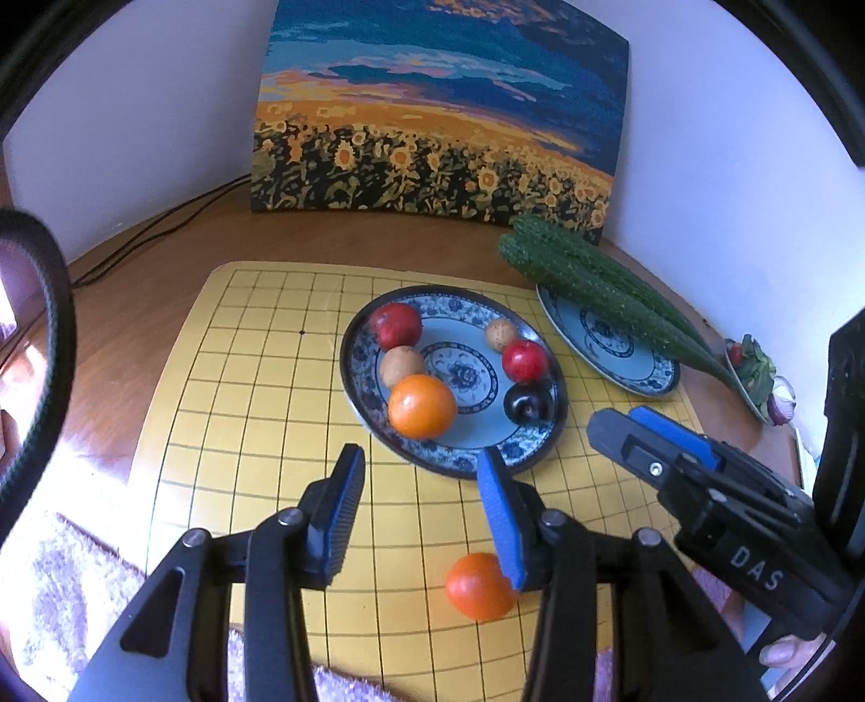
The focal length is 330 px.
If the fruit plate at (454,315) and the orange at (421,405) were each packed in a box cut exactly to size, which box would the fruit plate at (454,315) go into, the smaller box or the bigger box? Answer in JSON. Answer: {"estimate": "the bigger box"}
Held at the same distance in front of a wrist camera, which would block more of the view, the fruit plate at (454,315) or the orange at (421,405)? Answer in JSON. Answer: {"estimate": "the fruit plate"}
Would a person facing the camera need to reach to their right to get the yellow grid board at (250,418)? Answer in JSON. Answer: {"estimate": "yes"}
